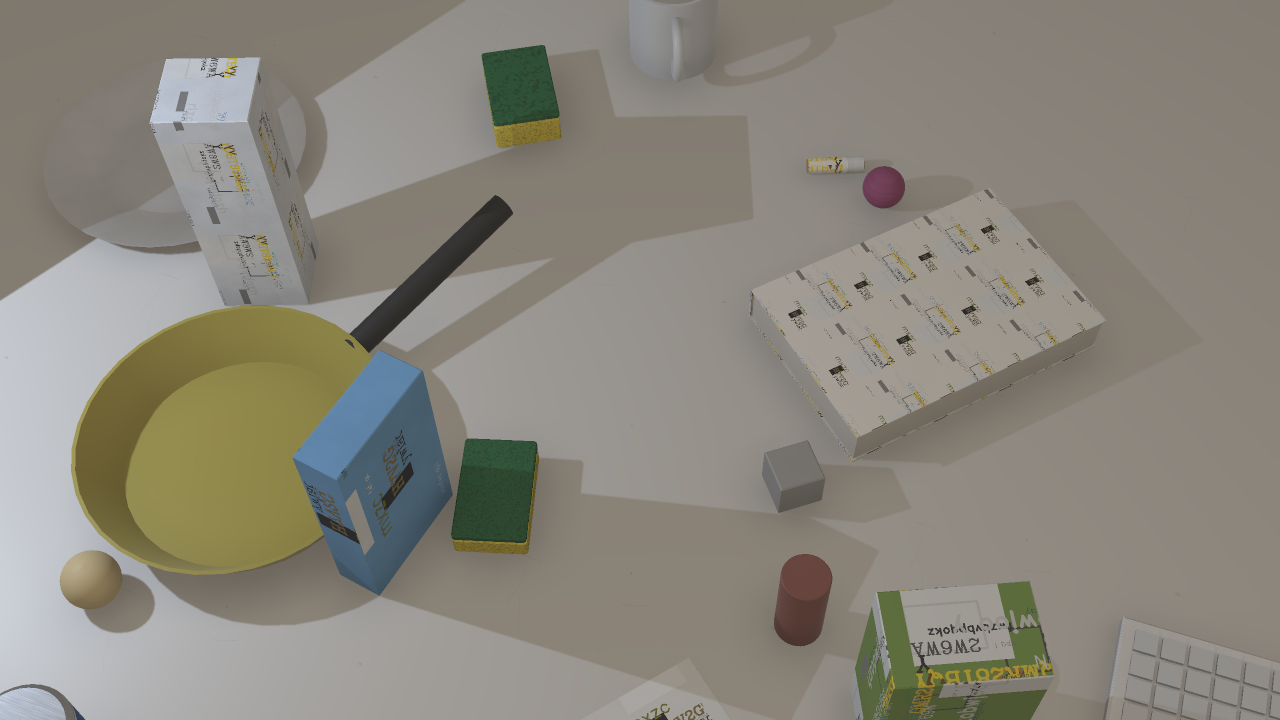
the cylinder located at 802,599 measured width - 1.4 inches
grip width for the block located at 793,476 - 1.7 inches
